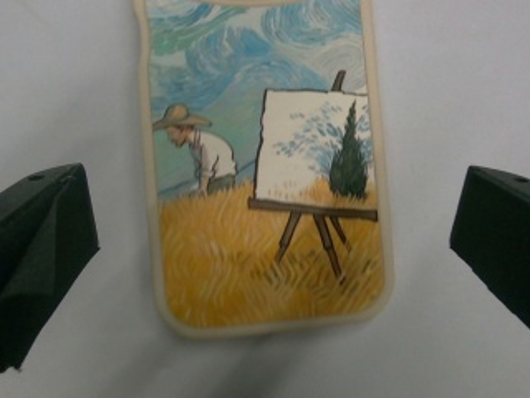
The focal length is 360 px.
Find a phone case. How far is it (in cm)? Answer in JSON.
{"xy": [265, 165], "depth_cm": 12.1}
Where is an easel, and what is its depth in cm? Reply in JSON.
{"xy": [297, 211], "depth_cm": 12.1}
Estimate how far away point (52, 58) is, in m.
0.130
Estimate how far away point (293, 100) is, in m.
0.123
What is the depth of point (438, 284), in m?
0.137
